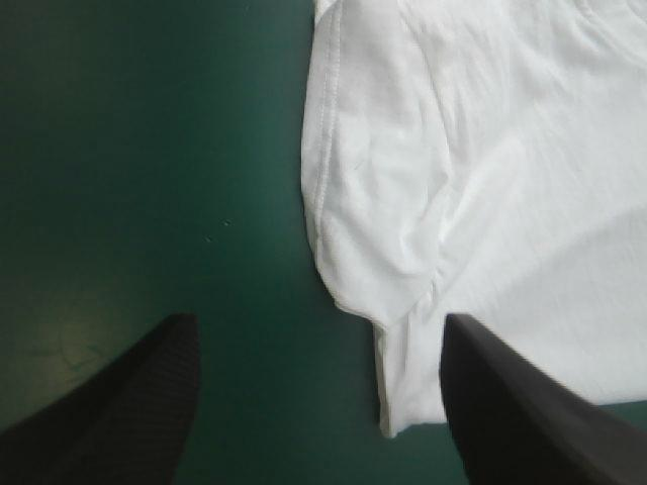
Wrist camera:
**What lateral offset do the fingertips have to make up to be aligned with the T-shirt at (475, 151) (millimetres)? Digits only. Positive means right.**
92

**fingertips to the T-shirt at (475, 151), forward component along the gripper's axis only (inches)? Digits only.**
7.4

